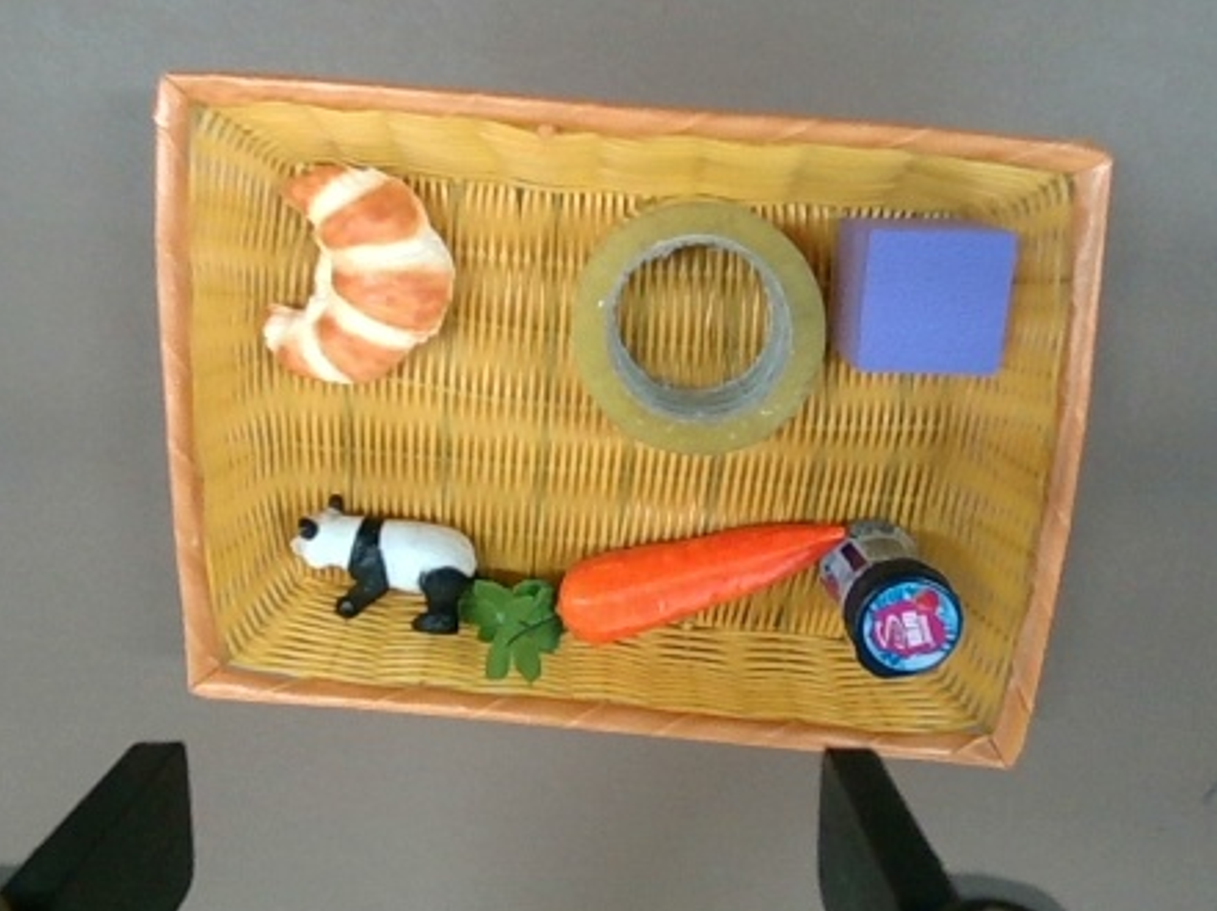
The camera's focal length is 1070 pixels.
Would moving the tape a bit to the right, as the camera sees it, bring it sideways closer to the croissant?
no

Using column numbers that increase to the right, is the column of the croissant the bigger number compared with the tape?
no

